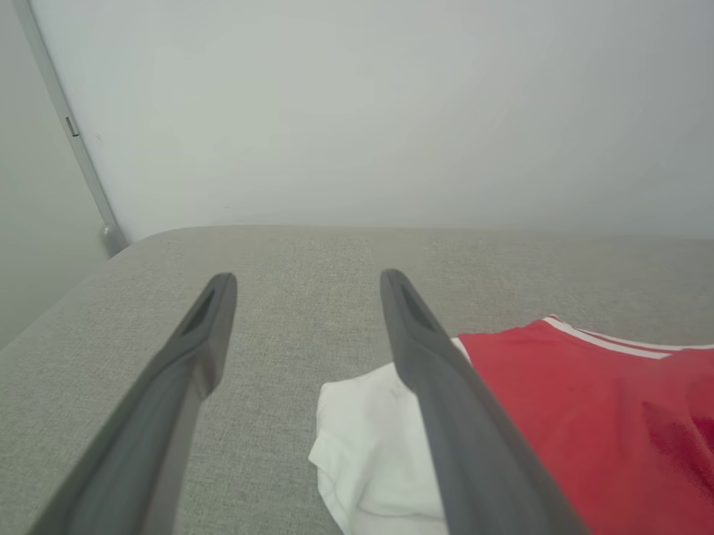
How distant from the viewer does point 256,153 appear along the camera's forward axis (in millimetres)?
630

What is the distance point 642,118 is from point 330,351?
57.1 centimetres

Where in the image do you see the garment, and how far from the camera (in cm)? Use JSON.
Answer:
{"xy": [602, 416], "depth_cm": 19.1}

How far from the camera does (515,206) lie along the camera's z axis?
624 millimetres

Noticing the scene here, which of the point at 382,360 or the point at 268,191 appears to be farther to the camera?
the point at 268,191

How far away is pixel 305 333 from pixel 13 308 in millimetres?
576

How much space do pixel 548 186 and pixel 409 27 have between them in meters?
0.328

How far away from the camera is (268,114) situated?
0.589 meters

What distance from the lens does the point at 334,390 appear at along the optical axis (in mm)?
238

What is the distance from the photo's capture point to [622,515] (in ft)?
0.533

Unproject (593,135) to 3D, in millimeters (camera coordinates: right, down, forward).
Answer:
(349, -196, 550)

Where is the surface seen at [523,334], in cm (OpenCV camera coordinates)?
(12.0, 4.9, 27.5)

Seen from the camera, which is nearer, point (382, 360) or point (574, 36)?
point (382, 360)

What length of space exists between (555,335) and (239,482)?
0.763 feet

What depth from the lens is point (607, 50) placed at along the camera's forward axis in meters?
0.489

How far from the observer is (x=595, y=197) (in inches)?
23.62

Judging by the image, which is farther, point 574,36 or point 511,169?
point 511,169

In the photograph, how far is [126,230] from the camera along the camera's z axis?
76.8cm
